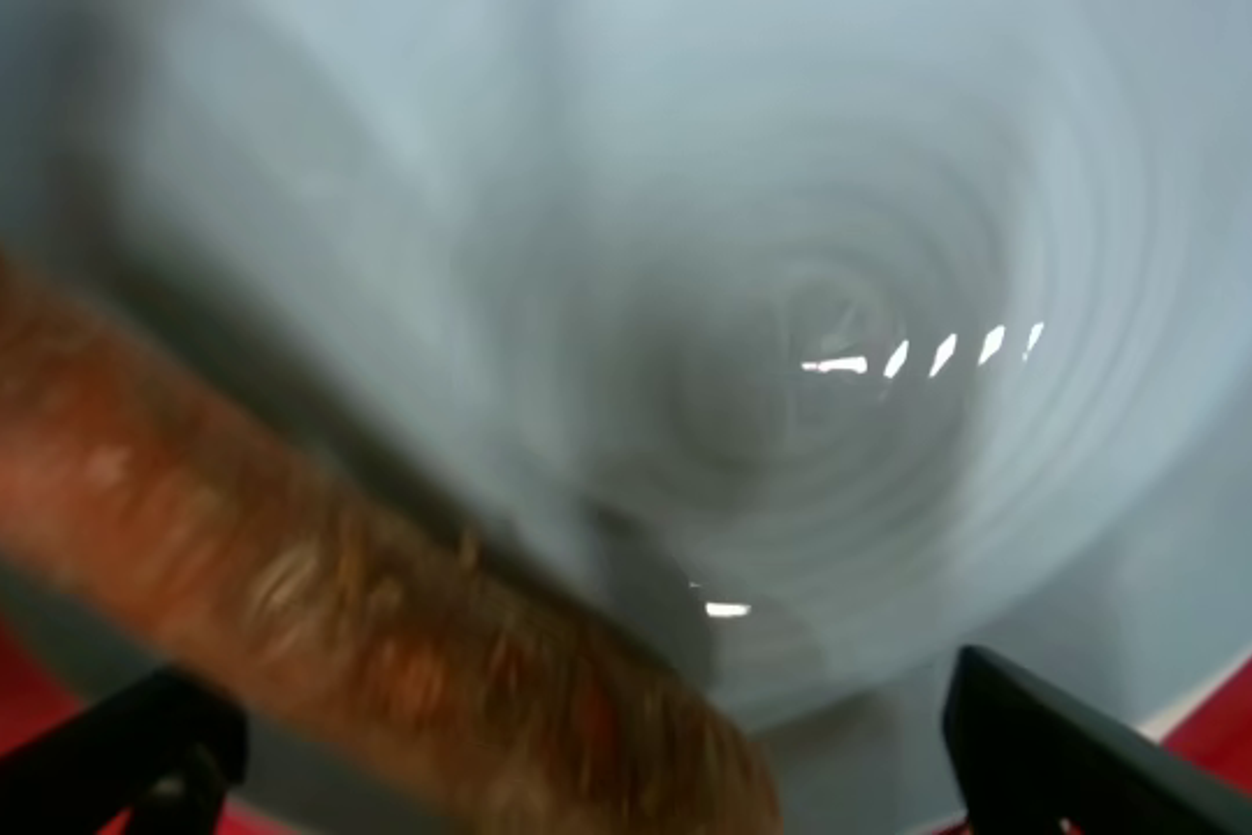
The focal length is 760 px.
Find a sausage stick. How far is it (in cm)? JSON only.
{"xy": [38, 432], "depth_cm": 5.7}
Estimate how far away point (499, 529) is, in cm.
11.2
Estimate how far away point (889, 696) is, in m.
0.141
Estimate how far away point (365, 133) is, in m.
0.082
